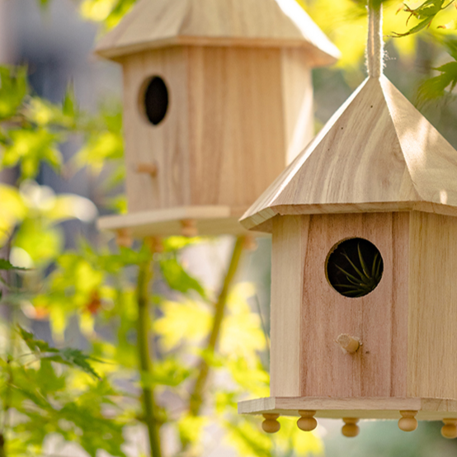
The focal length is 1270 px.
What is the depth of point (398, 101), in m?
0.743
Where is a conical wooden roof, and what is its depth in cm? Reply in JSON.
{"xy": [374, 166], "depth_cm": 70.1}
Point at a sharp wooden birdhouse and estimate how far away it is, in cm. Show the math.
Pixel: (374, 275)
Opposite edges: (374, 77), (377, 416)
Apparent span = √((377 - 374)² + (416 - 77)²) = 339 px
Real span ≈ 19.1 cm
Distance = focal length × real span / apparent span = 1270 × 19.1 / 339 = 71.6 cm
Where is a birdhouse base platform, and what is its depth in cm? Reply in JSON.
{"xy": [381, 412], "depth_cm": 72.1}
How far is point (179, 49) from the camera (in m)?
0.933
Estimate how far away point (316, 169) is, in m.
0.716
